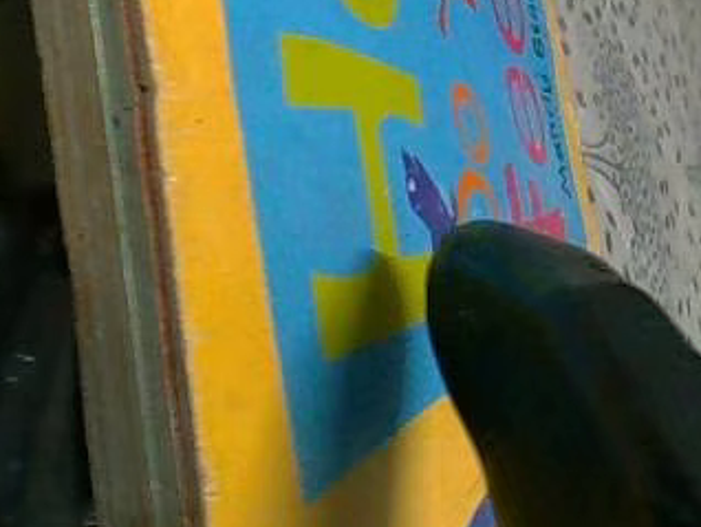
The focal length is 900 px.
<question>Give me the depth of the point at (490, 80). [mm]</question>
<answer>170</answer>
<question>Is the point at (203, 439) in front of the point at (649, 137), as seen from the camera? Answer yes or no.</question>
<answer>yes</answer>
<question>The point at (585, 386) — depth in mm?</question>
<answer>72</answer>
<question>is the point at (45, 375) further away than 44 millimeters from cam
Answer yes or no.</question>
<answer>yes</answer>
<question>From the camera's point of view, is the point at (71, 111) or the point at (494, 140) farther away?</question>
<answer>point at (494, 140)</answer>
